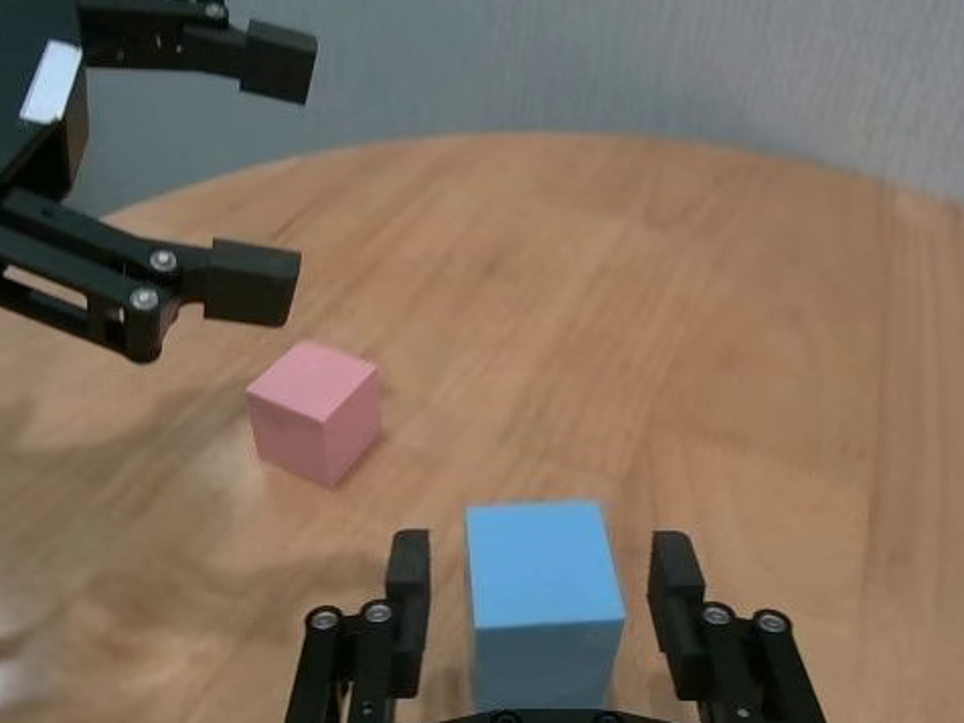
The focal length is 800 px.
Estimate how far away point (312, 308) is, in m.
0.333
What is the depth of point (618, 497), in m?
0.257
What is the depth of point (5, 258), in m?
0.147
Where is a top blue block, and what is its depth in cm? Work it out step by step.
Pixel: (541, 594)
Edge pixels: (470, 609), (622, 602)
Apparent size = √((622 − 470)² + (609 − 602)²) = 152 px
Real size ≈ 3.0 cm
Distance = focal length × real size / apparent size = 800 × 3.0 / 152 = 15.8 cm
